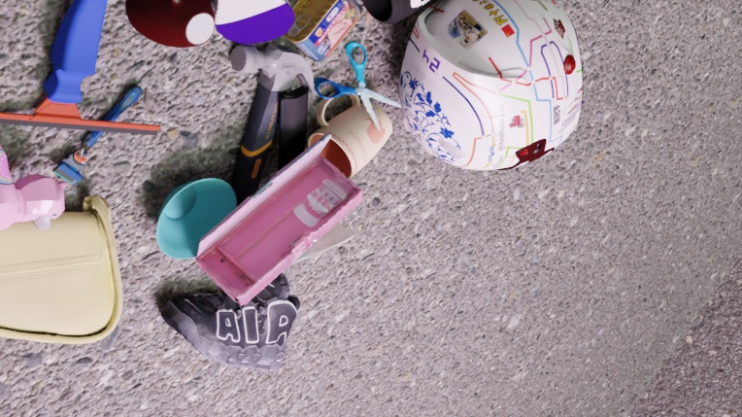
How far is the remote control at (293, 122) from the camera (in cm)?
119.1
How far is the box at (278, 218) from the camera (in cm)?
116.1
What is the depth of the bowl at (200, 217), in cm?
116.7
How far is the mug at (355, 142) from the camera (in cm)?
125.7
